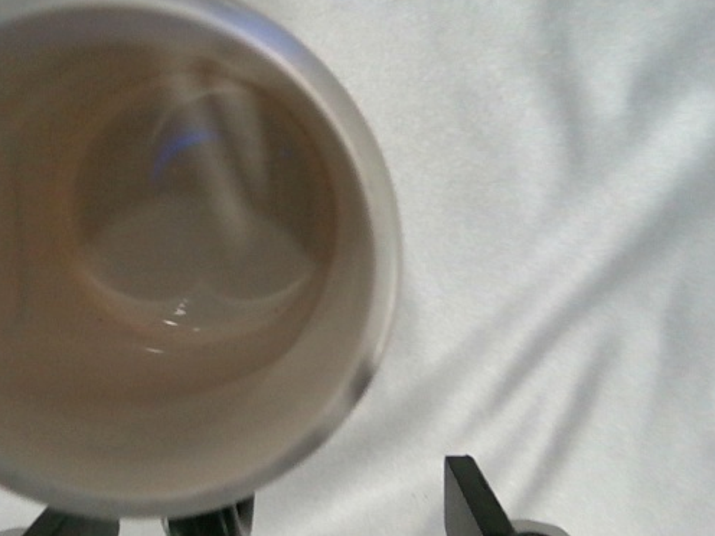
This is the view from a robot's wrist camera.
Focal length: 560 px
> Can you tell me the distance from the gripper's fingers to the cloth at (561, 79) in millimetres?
approximately 145 millimeters
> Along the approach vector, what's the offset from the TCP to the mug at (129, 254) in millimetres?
approximately 16 millimeters
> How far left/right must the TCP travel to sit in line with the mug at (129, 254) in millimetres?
left by 48 millimeters
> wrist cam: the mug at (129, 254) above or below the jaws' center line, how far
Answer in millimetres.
up by 61 millimeters
